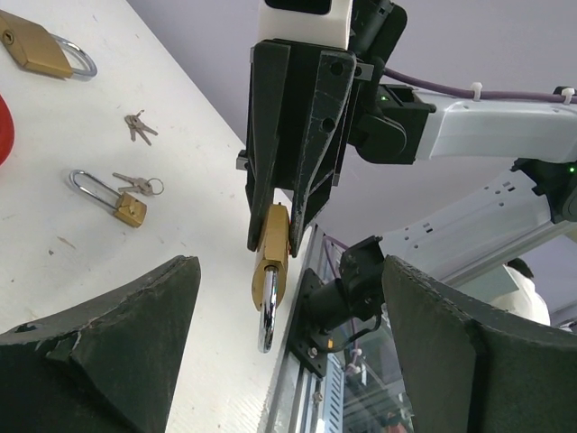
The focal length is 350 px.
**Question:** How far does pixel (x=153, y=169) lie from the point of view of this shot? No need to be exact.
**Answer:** Approximately 17 inches

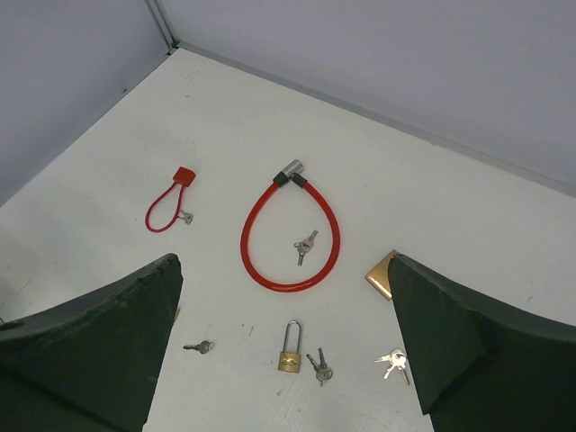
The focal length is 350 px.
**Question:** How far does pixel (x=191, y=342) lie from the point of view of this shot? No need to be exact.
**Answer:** Approximately 21 inches

